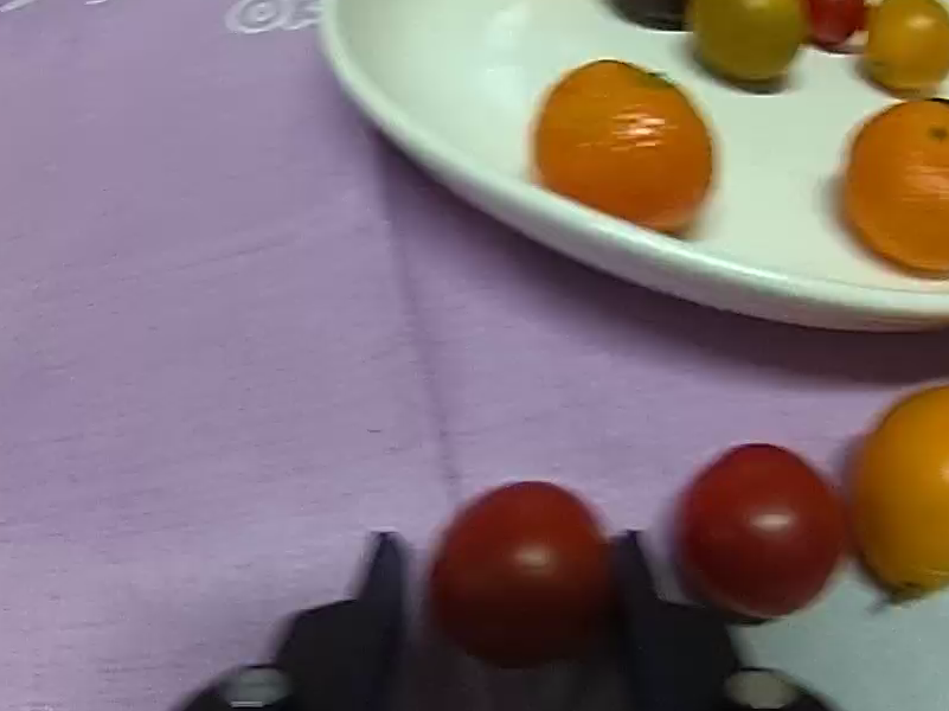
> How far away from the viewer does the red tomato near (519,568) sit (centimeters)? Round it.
11 cm
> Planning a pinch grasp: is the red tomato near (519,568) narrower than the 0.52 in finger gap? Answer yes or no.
No
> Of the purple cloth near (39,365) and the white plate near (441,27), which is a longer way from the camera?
The white plate
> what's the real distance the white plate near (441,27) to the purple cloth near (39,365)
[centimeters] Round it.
16 cm
